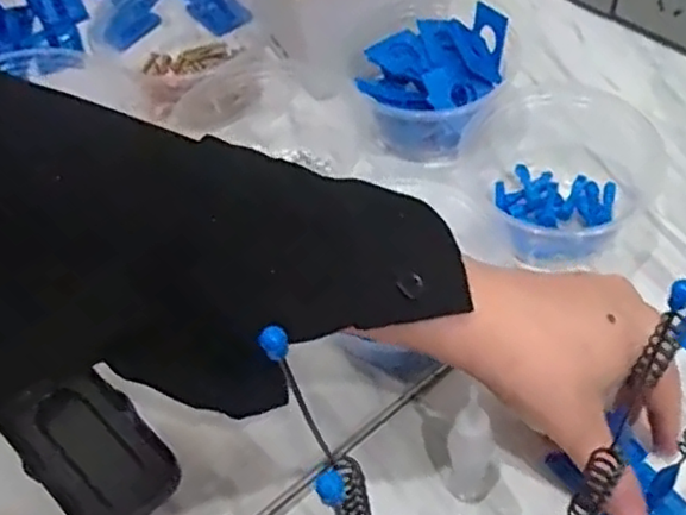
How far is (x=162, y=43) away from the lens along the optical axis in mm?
621

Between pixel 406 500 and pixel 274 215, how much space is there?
16.7cm

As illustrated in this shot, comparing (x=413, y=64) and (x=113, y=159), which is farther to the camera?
(x=413, y=64)

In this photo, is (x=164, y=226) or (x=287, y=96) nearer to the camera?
(x=164, y=226)

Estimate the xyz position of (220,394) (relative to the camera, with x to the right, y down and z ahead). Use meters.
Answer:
(-0.052, 0.060, 0.341)

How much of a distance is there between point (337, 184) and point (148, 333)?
9.7cm

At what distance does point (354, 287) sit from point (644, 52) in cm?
35.2

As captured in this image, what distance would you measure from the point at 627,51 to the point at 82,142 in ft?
1.405

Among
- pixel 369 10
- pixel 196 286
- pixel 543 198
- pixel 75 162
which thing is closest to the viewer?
pixel 75 162

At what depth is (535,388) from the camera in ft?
1.005

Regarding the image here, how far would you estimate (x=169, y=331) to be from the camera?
12.71 inches

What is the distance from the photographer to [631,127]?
1.610 ft

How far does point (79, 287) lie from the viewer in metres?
0.303

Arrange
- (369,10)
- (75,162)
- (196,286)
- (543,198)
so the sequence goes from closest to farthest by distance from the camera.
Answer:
(75,162) → (196,286) → (543,198) → (369,10)

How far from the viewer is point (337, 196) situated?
12.38 inches

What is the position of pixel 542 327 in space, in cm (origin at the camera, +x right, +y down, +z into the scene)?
(7.9, 2.8, 29.3)

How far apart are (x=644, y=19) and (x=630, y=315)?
0.331 m

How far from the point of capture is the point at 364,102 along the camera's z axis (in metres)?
0.536

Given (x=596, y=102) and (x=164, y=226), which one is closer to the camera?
(x=164, y=226)

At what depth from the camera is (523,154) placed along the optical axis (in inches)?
20.20

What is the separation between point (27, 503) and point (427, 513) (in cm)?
20.3

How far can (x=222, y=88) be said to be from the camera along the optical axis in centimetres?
51.2

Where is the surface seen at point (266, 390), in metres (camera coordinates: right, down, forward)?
(-0.033, 0.060, 0.348)
